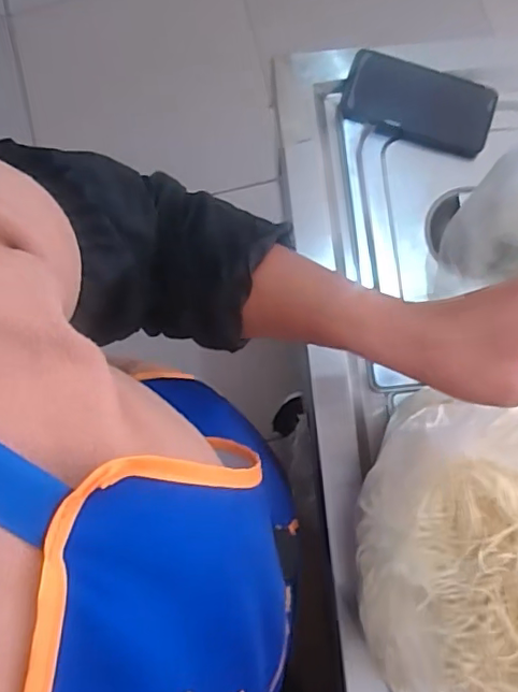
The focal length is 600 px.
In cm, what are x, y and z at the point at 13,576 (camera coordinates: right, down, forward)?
(-7.9, 7.4, 19.9)

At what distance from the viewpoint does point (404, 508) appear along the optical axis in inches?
19.62

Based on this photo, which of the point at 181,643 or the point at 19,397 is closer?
the point at 19,397

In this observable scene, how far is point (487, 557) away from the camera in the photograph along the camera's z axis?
469 mm

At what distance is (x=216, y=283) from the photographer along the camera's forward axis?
0.374 meters

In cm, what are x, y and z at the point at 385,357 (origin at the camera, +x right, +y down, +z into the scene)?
(7.3, 0.6, 34.6)

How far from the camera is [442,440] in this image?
496mm

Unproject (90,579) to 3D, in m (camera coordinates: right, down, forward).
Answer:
(-0.060, 0.083, 0.221)

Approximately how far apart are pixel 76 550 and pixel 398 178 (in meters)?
0.564

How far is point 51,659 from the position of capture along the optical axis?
0.200 meters

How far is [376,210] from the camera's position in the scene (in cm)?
66.0

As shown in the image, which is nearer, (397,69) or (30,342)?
(30,342)

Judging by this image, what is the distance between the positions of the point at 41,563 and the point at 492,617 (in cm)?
40.6

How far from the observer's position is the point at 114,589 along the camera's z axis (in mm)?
226

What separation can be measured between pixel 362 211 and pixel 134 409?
1.506 ft

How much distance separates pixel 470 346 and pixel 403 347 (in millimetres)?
35

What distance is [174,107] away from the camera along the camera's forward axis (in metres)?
1.809

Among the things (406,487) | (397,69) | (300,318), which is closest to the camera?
(300,318)

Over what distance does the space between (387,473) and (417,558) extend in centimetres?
7.0

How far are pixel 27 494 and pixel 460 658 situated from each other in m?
0.427

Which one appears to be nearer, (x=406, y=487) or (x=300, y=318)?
(x=300, y=318)

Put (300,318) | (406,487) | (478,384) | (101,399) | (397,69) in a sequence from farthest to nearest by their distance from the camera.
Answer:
(397,69) → (406,487) → (300,318) → (478,384) → (101,399)

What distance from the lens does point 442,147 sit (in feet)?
2.198
